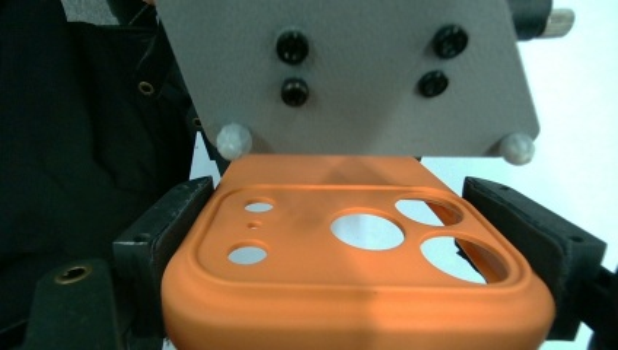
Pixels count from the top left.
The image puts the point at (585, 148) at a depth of 23.6cm.
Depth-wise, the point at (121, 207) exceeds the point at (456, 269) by 3.1cm.
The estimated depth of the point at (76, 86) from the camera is 22.9cm.
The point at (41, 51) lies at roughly 22.1cm from the camera.
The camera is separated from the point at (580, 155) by 23.4cm.
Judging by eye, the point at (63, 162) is 20.9cm from the camera.
